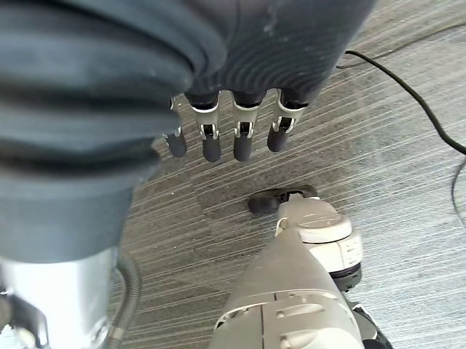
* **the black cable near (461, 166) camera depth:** 52.8cm.
